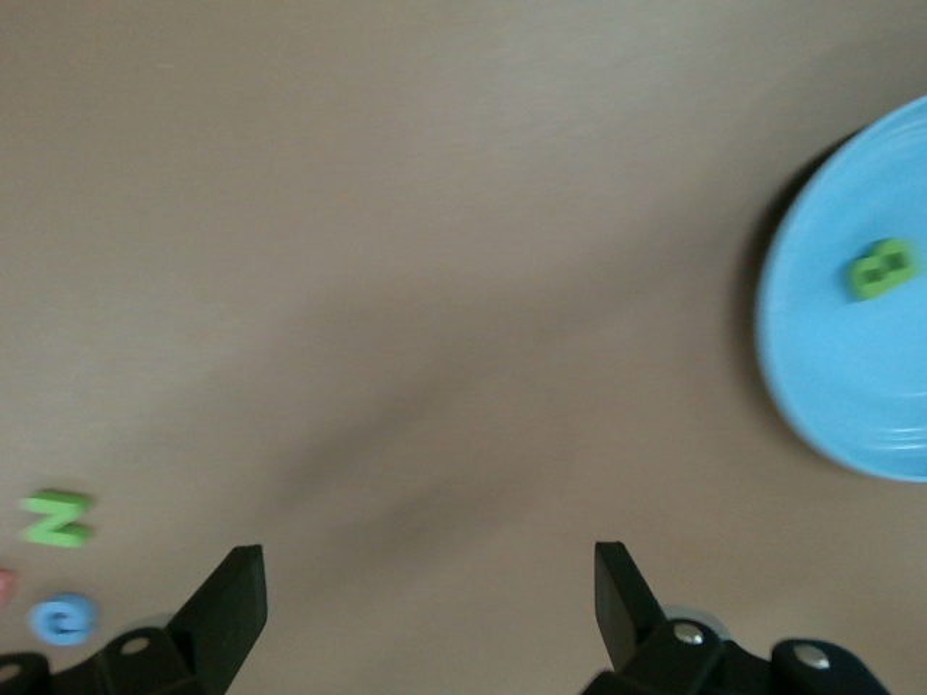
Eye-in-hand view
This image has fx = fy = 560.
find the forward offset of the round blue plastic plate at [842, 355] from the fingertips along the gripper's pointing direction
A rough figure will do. 14 cm along the approach axis.
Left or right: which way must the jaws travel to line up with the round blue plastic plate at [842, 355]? right
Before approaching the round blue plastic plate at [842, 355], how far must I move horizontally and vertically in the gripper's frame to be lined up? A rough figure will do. It's 21 cm to the right and 4 cm up.
